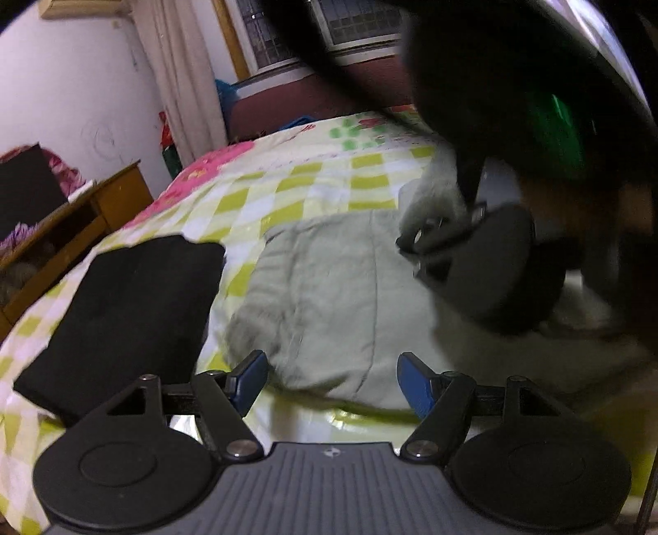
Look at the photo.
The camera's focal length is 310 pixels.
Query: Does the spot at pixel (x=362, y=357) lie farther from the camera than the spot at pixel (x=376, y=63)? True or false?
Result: False
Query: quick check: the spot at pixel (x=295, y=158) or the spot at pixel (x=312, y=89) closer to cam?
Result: The spot at pixel (x=295, y=158)
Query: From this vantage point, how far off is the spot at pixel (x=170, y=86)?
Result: Approx. 1.75 meters
